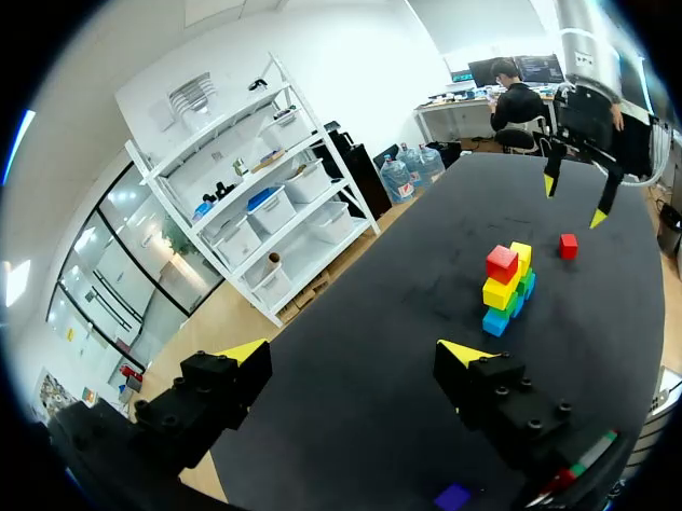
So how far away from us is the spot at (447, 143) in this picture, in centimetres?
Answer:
Around 199.3 centimetres.
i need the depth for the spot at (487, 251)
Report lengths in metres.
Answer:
0.363 metres, roughly.
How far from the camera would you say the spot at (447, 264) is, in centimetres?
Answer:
Looks like 39.4 centimetres.
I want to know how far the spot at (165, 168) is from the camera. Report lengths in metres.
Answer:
About 1.092 metres from the camera.
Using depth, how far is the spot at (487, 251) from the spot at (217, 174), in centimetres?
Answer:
Around 184.2 centimetres.
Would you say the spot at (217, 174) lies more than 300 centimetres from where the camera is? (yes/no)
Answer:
no
